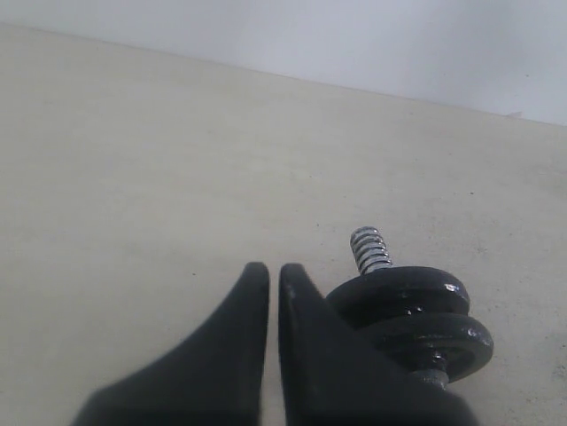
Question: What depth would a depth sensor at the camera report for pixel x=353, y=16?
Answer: 55.2cm

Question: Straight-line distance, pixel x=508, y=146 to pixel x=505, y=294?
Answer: 28.5cm

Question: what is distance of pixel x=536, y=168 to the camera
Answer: 54.9cm

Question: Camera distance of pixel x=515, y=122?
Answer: 64.9cm

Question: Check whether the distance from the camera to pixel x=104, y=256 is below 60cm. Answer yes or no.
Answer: Yes

